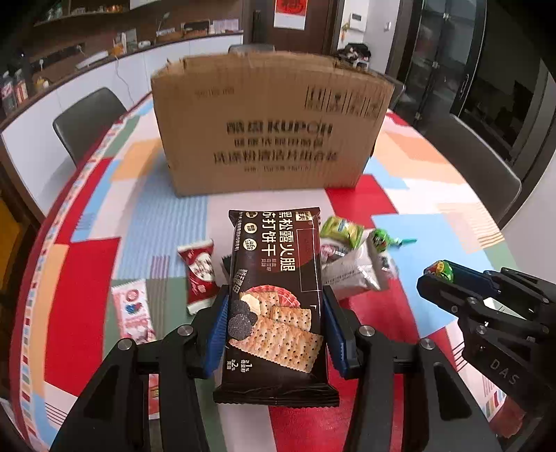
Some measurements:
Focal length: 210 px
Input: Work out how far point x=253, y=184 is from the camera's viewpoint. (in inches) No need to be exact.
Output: 9 in.
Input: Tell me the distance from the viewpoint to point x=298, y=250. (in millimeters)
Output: 113 mm.
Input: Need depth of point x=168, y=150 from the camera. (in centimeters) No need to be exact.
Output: 18 cm.
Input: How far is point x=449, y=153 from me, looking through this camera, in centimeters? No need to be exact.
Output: 103 cm.
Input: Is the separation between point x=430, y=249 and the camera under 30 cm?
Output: Yes.
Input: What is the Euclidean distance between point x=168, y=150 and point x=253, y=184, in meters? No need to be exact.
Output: 0.10 m.
